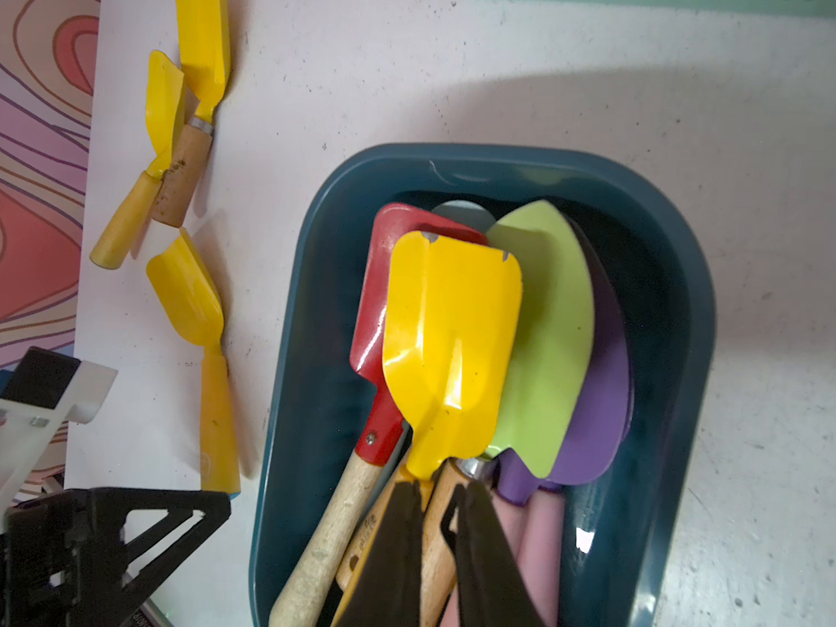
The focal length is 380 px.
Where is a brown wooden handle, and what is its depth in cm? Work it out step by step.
Location: (185, 171)
Endpoints: (165, 223), (200, 129)
Apparent size = √((200 - 165)² + (223 - 129)²) = 100 px
Actual size ≈ 7.9 cm
Depth = focal length × actual size / apparent size = 380 × 7.9 / 100 = 30.0 cm
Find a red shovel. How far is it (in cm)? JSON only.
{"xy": [297, 607], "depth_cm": 17.6}
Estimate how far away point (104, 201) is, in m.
0.443
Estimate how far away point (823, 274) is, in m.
0.138
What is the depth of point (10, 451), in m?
0.203
